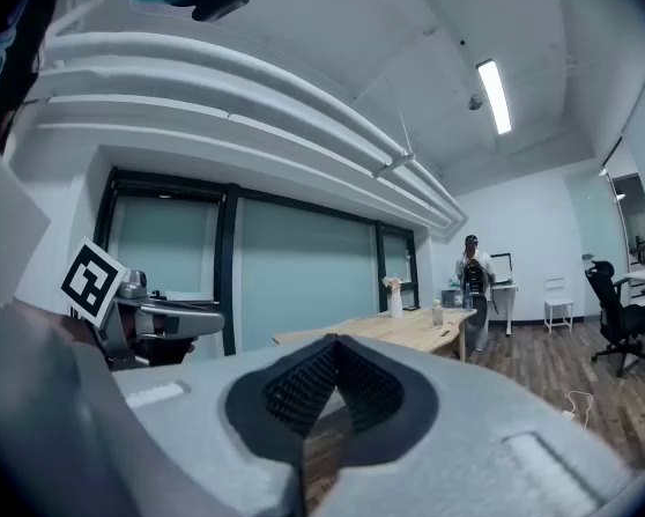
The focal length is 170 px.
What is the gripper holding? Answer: The gripper is not holding anything.
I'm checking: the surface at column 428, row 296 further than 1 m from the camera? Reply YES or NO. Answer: YES
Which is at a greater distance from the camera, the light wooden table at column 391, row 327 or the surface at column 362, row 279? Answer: surface at column 362, row 279
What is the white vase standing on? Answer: The white vase is standing on the wooden table.
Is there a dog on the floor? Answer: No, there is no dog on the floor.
